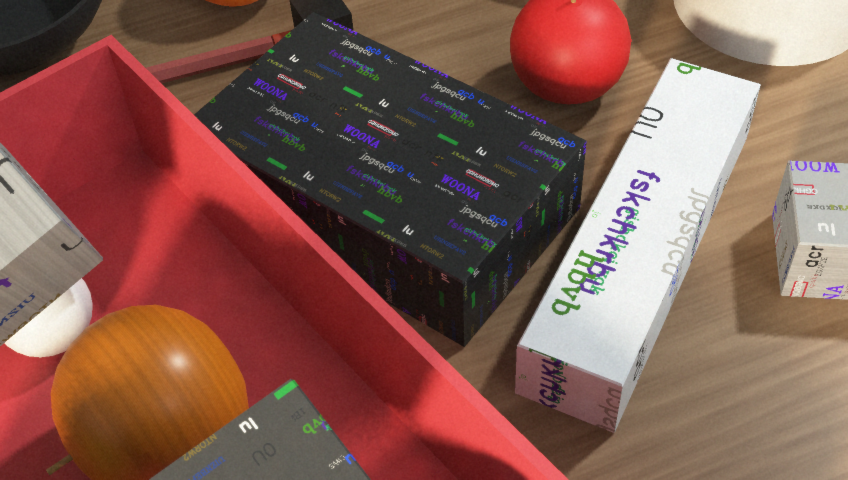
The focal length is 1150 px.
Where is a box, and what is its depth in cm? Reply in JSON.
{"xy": [402, 170], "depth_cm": 51.6}
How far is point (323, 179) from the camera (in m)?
0.515
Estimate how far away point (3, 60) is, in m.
0.596
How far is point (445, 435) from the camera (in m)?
0.453
